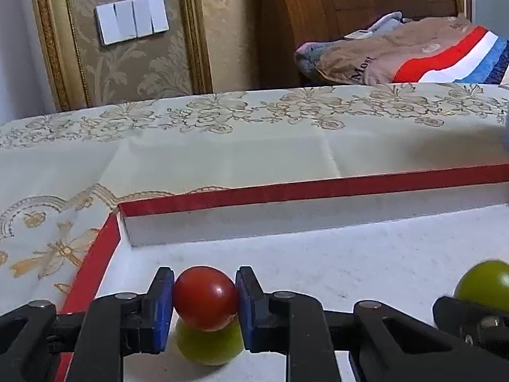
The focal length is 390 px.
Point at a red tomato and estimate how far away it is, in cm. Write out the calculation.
Location: (203, 292)
Opposite edges: (205, 266), (205, 330)
Apparent size = 330 - 266 = 64 px
True size ≈ 2.4 cm
Depth = focal length · true size / apparent size = 390 · 2.4 / 64 = 14.6 cm
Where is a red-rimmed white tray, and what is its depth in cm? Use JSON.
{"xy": [396, 240], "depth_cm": 23.3}
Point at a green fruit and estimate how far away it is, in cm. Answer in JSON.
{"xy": [492, 282], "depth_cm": 13.3}
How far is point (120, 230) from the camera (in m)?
0.247
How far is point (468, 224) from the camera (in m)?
0.231
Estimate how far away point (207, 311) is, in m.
0.134
